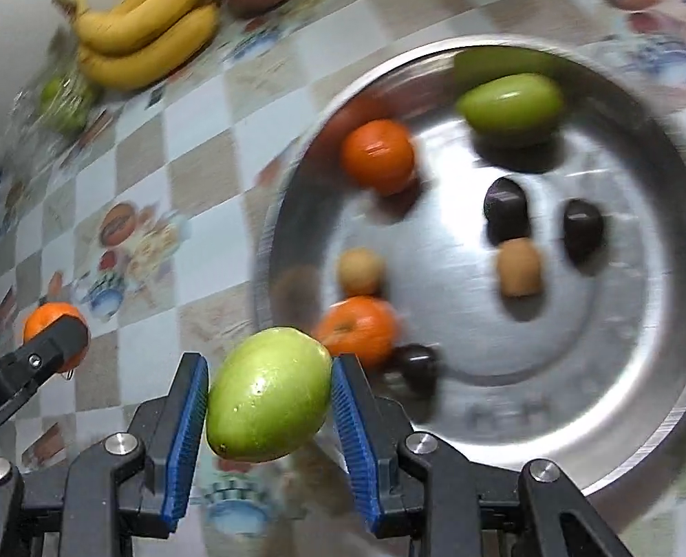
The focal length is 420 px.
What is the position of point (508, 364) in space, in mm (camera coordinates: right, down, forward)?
(80, 41, 189)

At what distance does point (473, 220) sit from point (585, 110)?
0.290ft

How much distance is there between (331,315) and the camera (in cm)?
20.5

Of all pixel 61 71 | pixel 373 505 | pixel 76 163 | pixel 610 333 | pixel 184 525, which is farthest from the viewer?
pixel 61 71

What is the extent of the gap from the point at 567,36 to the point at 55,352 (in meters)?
0.327

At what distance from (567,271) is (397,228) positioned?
0.309 ft

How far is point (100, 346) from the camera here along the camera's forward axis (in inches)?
11.86

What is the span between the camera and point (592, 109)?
183 mm

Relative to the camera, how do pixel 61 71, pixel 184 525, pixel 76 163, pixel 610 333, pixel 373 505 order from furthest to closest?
pixel 61 71
pixel 76 163
pixel 184 525
pixel 610 333
pixel 373 505

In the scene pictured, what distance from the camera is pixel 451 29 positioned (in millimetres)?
238

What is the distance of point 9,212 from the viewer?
1.475 ft

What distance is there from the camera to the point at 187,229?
289 mm

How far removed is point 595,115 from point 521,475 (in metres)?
0.193

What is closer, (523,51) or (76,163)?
(523,51)

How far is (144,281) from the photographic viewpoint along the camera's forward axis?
11.66 inches

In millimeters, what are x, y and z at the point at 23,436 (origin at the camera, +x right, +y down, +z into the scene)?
(-323, 174, 325)

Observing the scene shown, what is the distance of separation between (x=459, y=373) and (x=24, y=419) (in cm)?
41.6

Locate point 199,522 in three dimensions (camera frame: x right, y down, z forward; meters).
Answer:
(-0.084, 0.159, 0.228)

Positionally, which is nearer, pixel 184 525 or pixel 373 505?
pixel 373 505

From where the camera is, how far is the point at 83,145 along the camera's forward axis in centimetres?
39.4

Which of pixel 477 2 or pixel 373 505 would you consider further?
pixel 477 2

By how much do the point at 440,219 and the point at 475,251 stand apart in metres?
0.026

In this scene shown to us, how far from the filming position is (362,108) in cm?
22.3
